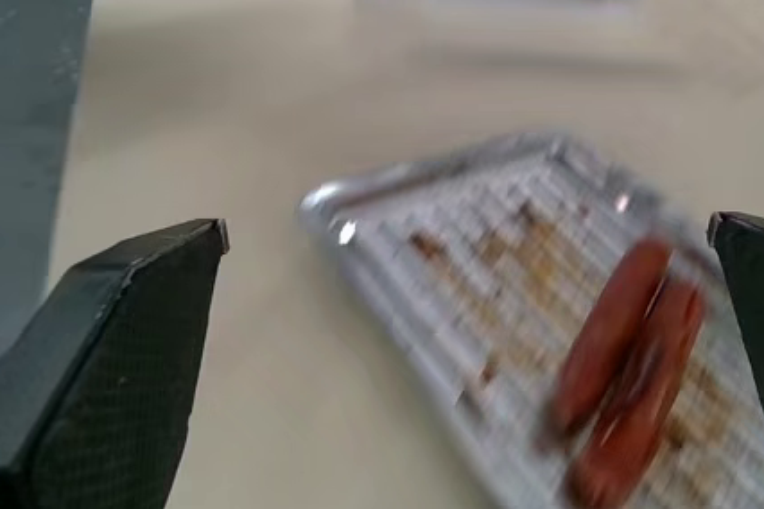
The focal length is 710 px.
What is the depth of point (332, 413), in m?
0.206
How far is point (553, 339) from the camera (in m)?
0.237
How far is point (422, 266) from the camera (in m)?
0.252
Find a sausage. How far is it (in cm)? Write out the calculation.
Pixel: (619, 450)
Opposite edges: (616, 389), (667, 415)
Apparent span = √((667 − 616)² + (415 − 389)²) = 57 px
Physical span ≈ 1.6 cm
Distance from the camera = focal length × physical span / apparent span = 710 × 1.6 / 57 = 19.9 cm
